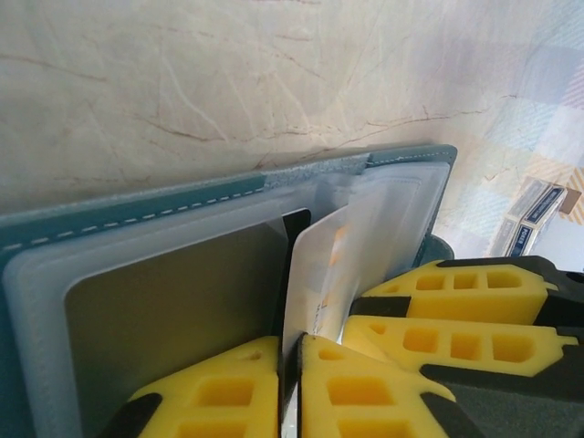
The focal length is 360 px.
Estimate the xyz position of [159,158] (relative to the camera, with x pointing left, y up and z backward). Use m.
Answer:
(0.022, 0.011, -0.061)

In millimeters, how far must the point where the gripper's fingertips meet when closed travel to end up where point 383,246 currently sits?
58

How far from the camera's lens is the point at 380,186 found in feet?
0.36

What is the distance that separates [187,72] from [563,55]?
25.5 centimetres

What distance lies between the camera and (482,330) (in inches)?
4.05

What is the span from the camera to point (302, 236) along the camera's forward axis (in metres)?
0.08

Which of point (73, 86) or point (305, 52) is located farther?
point (305, 52)

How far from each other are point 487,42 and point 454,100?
0.082 ft

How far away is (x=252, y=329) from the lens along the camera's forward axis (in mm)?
85

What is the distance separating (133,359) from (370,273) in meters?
0.09

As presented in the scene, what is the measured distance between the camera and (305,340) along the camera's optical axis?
0.275ft

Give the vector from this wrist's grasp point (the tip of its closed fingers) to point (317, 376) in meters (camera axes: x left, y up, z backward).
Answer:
(-0.005, 0.006, 0.025)

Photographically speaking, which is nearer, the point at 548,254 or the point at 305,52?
the point at 305,52

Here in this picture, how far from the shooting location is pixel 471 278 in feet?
0.43

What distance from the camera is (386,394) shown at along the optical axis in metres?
0.07

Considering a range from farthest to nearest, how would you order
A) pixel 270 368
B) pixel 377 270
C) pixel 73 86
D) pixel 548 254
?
pixel 548 254 → pixel 377 270 → pixel 270 368 → pixel 73 86

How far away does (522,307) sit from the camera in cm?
11.4

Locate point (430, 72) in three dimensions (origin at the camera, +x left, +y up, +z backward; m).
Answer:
(-0.046, 0.047, -0.113)

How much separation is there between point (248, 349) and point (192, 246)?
0.03 meters

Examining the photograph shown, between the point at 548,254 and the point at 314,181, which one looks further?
the point at 548,254

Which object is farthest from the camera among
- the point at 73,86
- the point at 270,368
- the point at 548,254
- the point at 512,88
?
the point at 548,254

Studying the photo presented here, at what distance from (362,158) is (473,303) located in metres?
0.06

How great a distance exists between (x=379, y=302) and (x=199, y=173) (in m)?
0.09

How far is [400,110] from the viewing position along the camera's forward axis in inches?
4.35

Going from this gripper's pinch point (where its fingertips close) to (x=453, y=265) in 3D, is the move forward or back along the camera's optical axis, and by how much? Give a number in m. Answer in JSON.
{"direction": "forward", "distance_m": 0.047}

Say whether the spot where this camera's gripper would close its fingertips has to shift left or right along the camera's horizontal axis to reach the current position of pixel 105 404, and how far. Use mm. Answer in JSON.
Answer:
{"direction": "left", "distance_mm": 33}

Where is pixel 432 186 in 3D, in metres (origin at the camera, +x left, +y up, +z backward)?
(-0.056, 0.013, -0.137)
